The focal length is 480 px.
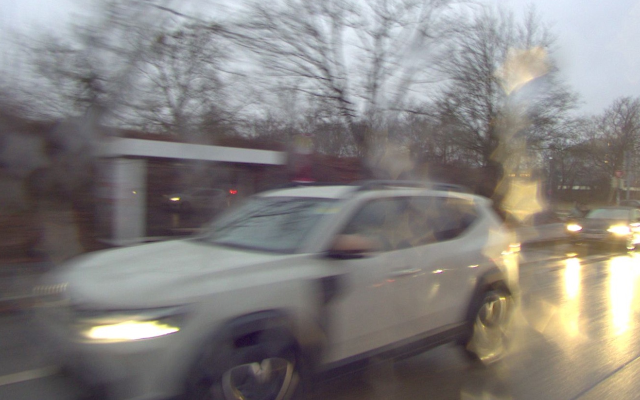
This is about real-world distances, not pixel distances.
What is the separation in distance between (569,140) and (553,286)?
25105 millimetres

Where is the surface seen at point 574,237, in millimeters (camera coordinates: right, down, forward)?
(8590, 1218, 16473)

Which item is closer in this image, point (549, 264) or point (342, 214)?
point (342, 214)

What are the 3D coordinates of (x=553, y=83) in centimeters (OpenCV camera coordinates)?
(1297, -623, 2709)

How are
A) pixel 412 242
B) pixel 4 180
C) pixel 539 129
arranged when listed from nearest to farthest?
pixel 412 242 → pixel 4 180 → pixel 539 129

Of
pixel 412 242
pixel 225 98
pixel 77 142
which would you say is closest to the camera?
pixel 412 242

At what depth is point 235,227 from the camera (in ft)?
14.7

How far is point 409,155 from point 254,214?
17943mm

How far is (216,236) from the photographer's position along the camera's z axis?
167 inches

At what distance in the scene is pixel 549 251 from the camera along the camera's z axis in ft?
48.0

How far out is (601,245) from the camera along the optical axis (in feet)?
53.0

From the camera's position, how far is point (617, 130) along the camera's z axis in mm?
54816

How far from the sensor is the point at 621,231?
1591 centimetres

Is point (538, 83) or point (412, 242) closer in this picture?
point (412, 242)

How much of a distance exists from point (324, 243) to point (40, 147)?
491 inches

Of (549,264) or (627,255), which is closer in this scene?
(549,264)

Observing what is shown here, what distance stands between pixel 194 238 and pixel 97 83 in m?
11.1

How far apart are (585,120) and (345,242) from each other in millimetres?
35280

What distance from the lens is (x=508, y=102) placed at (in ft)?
102

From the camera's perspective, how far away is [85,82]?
12.6m

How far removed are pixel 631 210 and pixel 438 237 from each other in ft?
55.8

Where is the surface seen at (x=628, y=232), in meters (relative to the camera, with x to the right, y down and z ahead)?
(10.07, 1.03, 15.98)

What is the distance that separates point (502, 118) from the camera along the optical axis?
28605 millimetres
